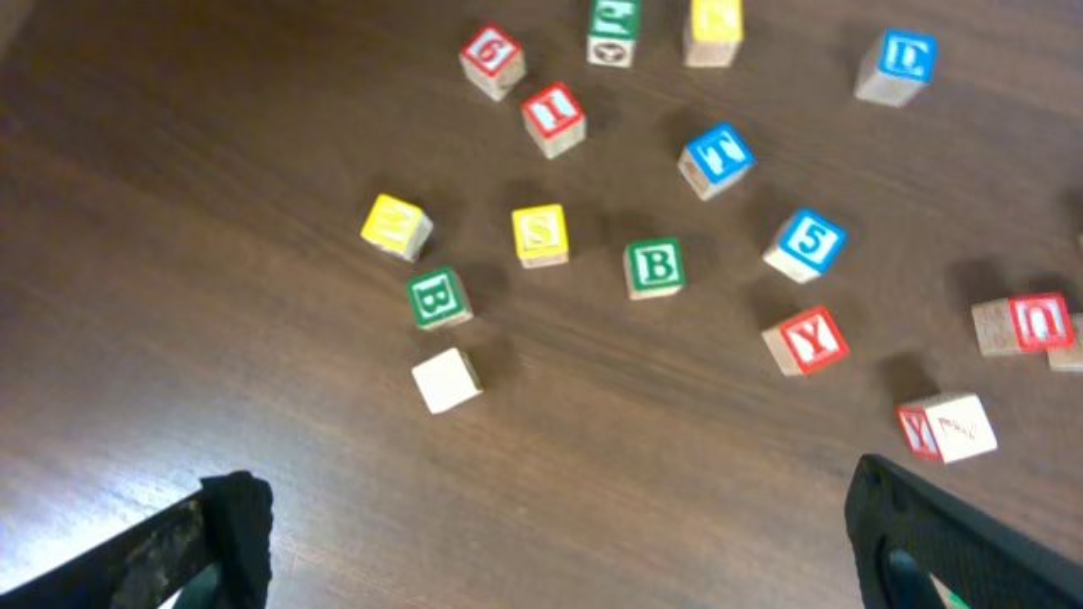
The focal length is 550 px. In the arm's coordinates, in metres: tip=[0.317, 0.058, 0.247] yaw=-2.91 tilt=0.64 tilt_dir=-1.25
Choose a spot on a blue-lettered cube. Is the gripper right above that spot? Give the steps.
Blue-lettered cube: at (716, 161)
Where the gripper would land: (567, 434)
Offset right in the image ≈ 0.092 m
Offset up in the image ≈ 0.164 m
Image right, in the arm's axes = (cos(yaw), sin(yaw)) = (cos(-2.91), sin(-2.91)) = (-0.973, -0.230)
Image up, in the arm's axes = (-sin(yaw), cos(yaw)) = (0.230, -0.973)
Move = offset right × image right + offset up × image up = 0.092 × (-0.973, -0.230) + 0.164 × (0.230, -0.973) = (-0.052, -0.181) m
Target = tip + move = (0.317, 0.058) + (-0.052, -0.181) = (0.265, -0.123) m
Distance to move = √((-0.052)² + (-0.181)²) = 0.188 m
Lined up (within 0.02 m)? 0.188 ≥ 0.02, so no
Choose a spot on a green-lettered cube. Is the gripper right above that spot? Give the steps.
Green-lettered cube: at (437, 296)
Where the gripper would land: (567, 434)
Offset right in the image ≈ -0.077 m
Offset up in the image ≈ 0.082 m
Image right, in the arm's axes = (cos(yaw), sin(yaw)) = (cos(-2.91), sin(-2.91)) = (-0.973, -0.230)
Image up, in the arm's axes = (-sin(yaw), cos(yaw)) = (0.230, -0.973)
Move = offset right × image right + offset up × image up = -0.077 × (-0.973, -0.230) + 0.082 × (0.230, -0.973) = (0.094, -0.062) m
Target = tip + move = (0.317, 0.058) + (0.094, -0.062) = (0.411, -0.004) m
Distance to move = √(0.094² + (-0.062)²) = 0.113 m
Lined up (within 0.02 m)? 0.113 ≥ 0.02, so no
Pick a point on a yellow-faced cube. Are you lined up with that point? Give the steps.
Yellow-faced cube: at (535, 220)
Where the gripper would land: (567, 434)
Offset right in the image ≈ -0.018 m
Offset up in the image ≈ 0.129 m
Image right, in the arm's axes = (cos(yaw), sin(yaw)) = (cos(-2.91), sin(-2.91)) = (-0.973, -0.230)
Image up, in the arm's axes = (-sin(yaw), cos(yaw)) = (0.230, -0.973)
Move = offset right × image right + offset up × image up = -0.018 × (-0.973, -0.230) + 0.129 × (0.230, -0.973) = (0.047, -0.121) m
Target = tip + move = (0.317, 0.058) + (0.047, -0.121) = (0.364, -0.063) m
Distance to move = √(0.047² + (-0.121)²) = 0.130 m
Lined up (within 0.02 m)? 0.130 ≥ 0.02, so no
